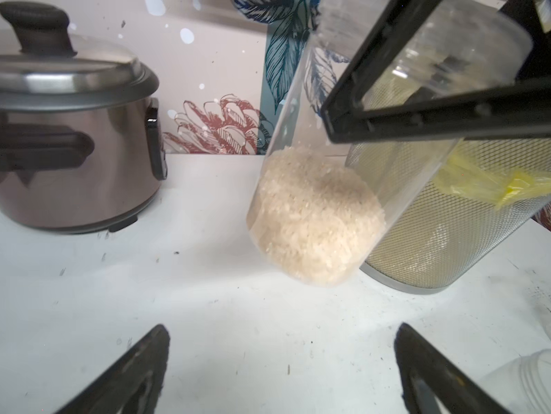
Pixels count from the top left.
Prompt: Which has more distance from the camera: the surface at (238, 381) or the surface at (214, 317)?
Response: the surface at (214, 317)

Prompt: Which has more distance from the camera: the surface at (265, 51) or the surface at (76, 181)?
Response: the surface at (265, 51)

Prompt: Can you estimate how far the surface at (265, 51) is from the surface at (76, 181)? Round it. Spell it out.
Response: forty-one centimetres

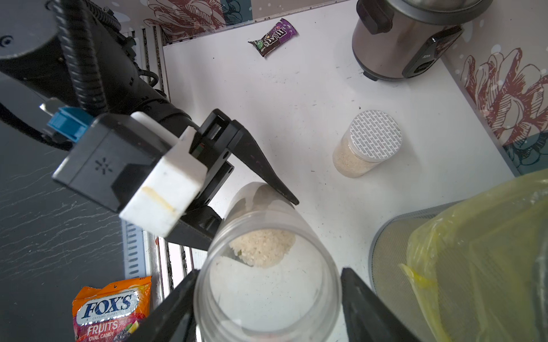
Prompt: Which has more distance from the camera: the surface at (147, 41) or the silver-lidded jar at (374, 134)?
Response: the surface at (147, 41)

Prompt: Which has more distance from the camera: the surface at (279, 113) or the surface at (350, 232)?
Response: the surface at (279, 113)

Prompt: Can you estimate how far the silver-lidded jar at (374, 134) is from the surface at (366, 177)? Round it. Spell it out.
Response: thirteen centimetres

